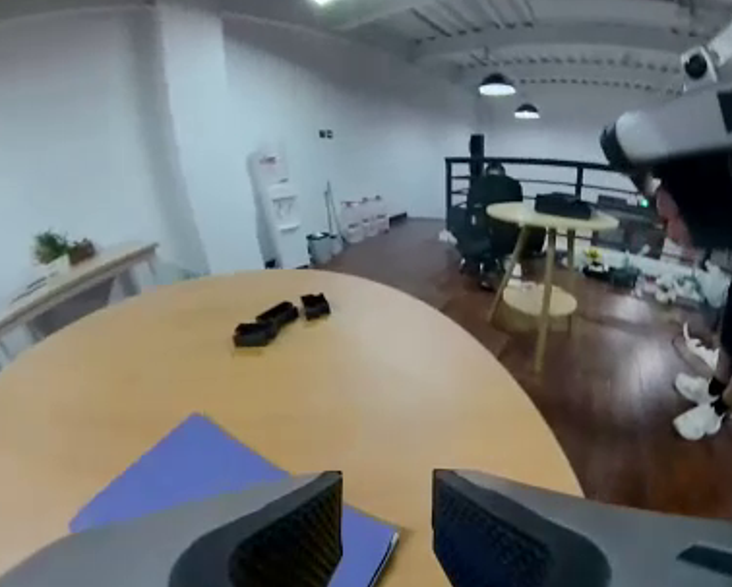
Seen from the camera, the point at (212, 124) lies at a depth of 2.2 metres.
The range from the camera to the point at (126, 438) is 0.2 metres.
The range offset of the point at (610, 107) beyond the point at (148, 274) is 1.7 metres.
The z-distance from the camera to the point at (361, 84) is 3.6 metres.
In camera coordinates, the point at (239, 202) has a depth of 2.6 metres.
Between the point at (212, 124) and the point at (239, 202), the distance is 0.7 metres.
